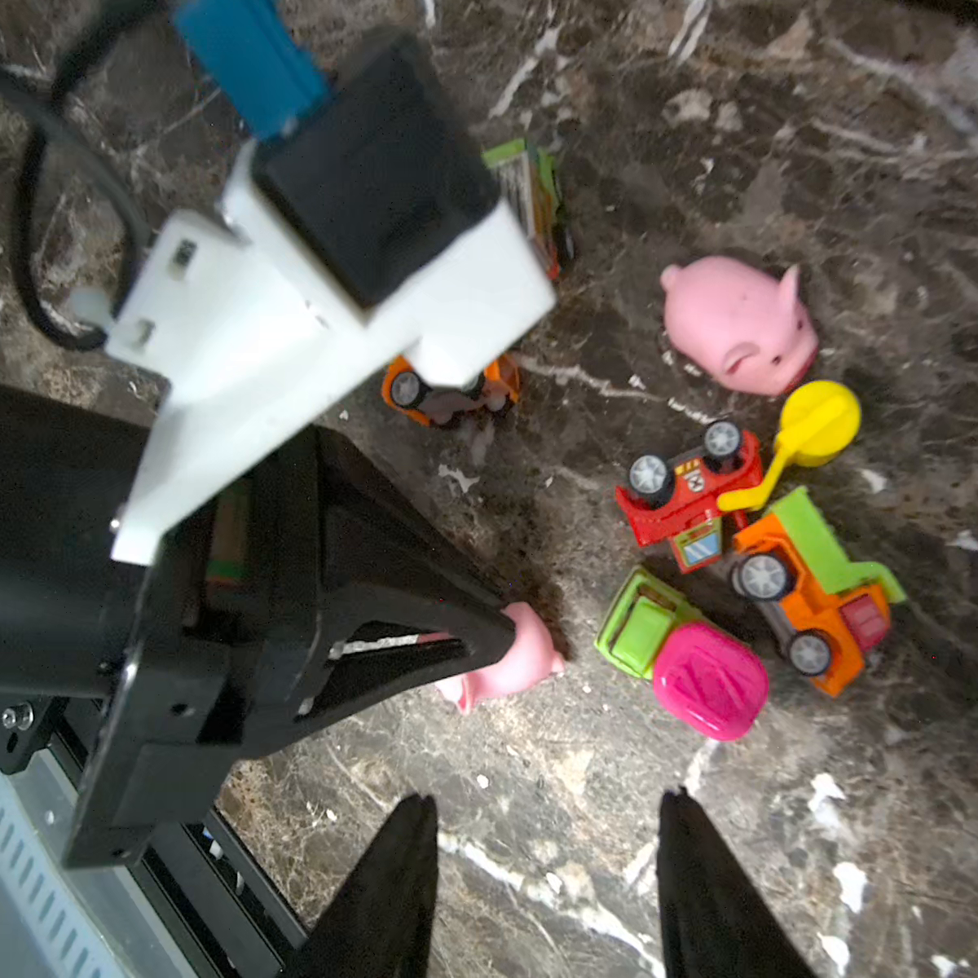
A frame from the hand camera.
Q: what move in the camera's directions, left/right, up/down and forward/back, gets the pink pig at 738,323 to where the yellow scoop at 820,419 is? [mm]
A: 19 to the right, then 27 down, then 10 back
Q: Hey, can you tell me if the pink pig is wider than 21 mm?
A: Yes
